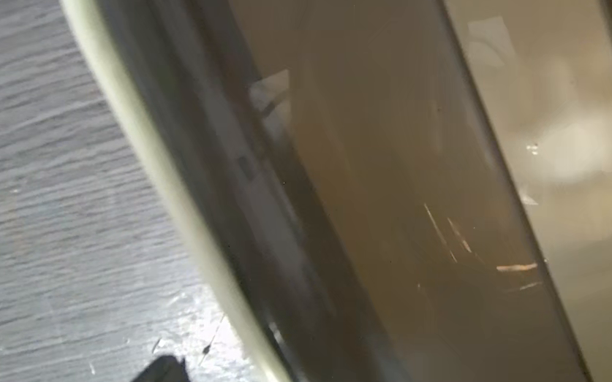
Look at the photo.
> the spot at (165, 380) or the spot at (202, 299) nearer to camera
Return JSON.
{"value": "spot at (165, 380)"}
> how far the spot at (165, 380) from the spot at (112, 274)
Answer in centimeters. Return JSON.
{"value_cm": 8.8}
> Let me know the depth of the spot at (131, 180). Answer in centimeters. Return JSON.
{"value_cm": 16.4}
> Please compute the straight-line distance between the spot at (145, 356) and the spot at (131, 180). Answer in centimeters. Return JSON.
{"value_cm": 5.9}
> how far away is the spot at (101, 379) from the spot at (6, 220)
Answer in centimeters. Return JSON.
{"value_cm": 5.9}
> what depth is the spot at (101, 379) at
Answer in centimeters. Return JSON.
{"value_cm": 19.7}
